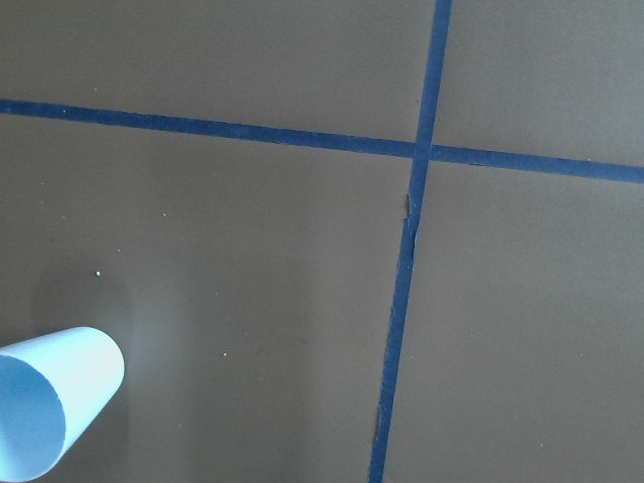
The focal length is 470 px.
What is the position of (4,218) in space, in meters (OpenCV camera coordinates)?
(-0.230, -0.015, 0.335)

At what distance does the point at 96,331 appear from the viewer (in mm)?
330

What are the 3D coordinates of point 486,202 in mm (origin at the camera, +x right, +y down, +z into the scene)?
(107, -24, 304)

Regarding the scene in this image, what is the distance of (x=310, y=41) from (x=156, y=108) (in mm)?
113

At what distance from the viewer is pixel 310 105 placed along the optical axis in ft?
1.006

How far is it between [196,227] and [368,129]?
0.444ft

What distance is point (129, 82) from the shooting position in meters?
0.315

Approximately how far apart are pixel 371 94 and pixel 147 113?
0.152 metres

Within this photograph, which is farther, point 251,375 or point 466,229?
point 251,375

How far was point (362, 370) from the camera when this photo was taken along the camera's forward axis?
12.79 inches

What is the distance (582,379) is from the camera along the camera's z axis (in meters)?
0.312

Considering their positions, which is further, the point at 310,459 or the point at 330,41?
the point at 310,459

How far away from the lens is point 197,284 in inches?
12.91

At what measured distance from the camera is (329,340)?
12.77 inches

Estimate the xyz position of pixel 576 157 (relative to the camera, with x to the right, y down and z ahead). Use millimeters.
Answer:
(161, -53, 296)

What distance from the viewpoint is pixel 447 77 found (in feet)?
0.975

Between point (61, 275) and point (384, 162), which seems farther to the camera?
point (61, 275)

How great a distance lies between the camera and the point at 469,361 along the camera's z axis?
12.50 inches

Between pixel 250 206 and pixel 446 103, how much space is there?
146 mm

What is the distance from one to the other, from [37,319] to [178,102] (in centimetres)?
19.1

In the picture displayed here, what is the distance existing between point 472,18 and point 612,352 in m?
0.236
